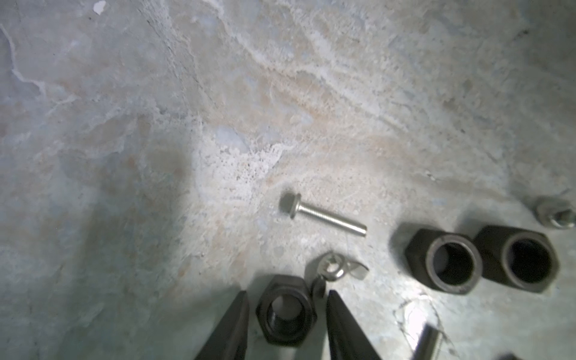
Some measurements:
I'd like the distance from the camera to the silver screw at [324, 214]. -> approximately 97 mm
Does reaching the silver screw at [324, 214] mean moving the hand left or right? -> right
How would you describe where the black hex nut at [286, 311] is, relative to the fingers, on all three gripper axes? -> 0 mm to the right, then 5 mm down, then 4 mm back
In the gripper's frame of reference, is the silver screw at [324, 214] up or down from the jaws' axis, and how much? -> 31 mm up
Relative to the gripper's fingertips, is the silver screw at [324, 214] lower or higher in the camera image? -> higher
